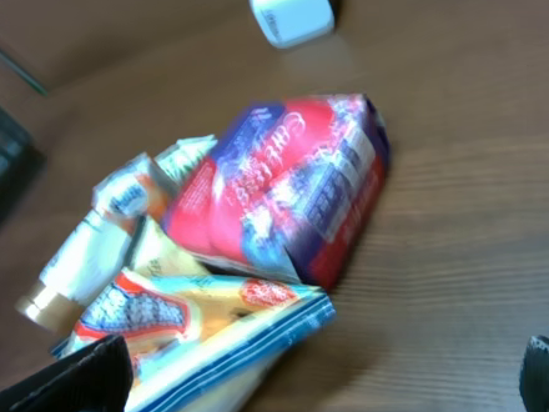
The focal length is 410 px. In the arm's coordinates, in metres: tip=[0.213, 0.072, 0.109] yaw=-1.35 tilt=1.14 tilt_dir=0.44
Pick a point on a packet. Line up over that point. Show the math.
Packet: pixel (270, 211)
Going straight down, the gripper lands: below the picture
Error right in the picture ≈ -0.066 m
Error up in the picture ≈ 0.111 m
Picture right, in the arm's axes = (cos(yaw), sin(yaw)) = (cos(-1.35), sin(-1.35)) = (0.219, -0.976)
Picture up, in the arm's axes = (-sin(yaw), cos(yaw)) = (0.976, 0.219)
Move = error right × picture right + error up × picture up = -0.066 × (0.219, -0.976) + 0.111 × (0.976, 0.219) = (0.094, 0.089) m
New position = tip + move = (0.213, 0.072) + (0.094, 0.089) = (0.307, 0.161) m
Length of the move = √(0.094² + 0.089²) = 0.129 m
Lined up to begin with (within 0.02 m)? 0.129 ≥ 0.02, so no
